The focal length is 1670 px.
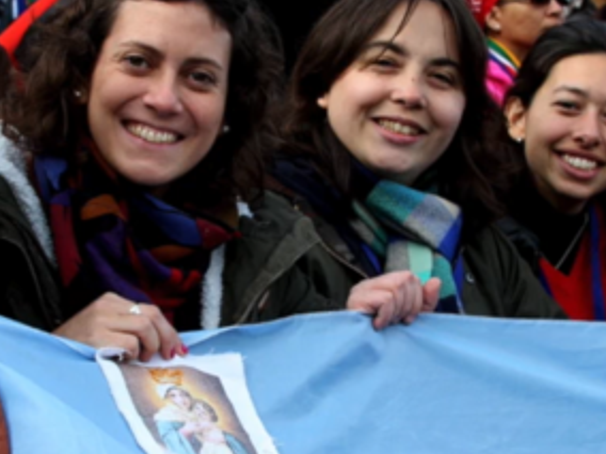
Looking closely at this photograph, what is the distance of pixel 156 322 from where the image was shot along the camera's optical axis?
124 inches

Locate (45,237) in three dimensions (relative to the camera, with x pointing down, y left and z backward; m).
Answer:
(0.02, 0.51, -3.32)

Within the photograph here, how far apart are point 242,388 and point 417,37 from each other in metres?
1.13

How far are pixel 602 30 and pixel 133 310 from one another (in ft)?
6.30

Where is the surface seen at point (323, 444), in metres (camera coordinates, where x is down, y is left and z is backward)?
(0.41, -0.04, -3.17)

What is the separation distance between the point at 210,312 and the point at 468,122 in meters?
0.98

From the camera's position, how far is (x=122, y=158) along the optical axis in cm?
337

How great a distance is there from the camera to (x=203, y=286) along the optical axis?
3.43 m

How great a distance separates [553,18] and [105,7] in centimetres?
296

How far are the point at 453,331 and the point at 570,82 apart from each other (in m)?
1.12

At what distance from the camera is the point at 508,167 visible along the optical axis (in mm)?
4178

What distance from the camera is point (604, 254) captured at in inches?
177

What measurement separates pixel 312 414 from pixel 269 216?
1.75ft

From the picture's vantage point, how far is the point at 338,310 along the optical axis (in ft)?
11.8

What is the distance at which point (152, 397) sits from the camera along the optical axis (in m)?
3.02

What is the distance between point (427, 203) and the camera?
3.88 meters

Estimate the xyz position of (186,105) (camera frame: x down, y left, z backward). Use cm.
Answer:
(-25, 24, -338)

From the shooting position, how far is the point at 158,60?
3.40 meters
